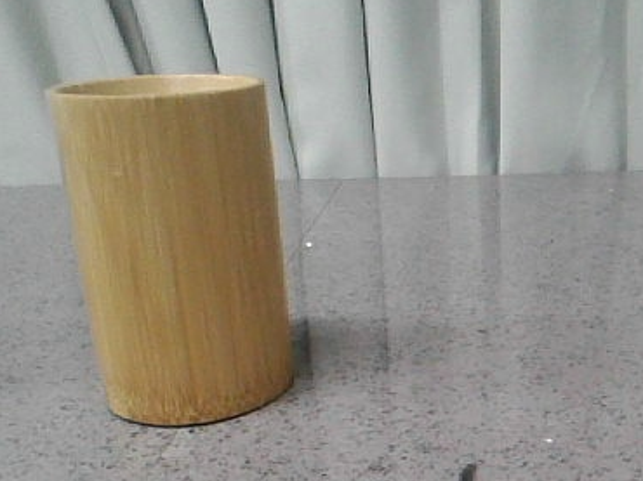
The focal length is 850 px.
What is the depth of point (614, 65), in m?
0.72
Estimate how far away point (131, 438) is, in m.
0.34
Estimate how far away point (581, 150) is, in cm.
74.6
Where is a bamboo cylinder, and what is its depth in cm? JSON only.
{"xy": [167, 160], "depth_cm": 30.9}
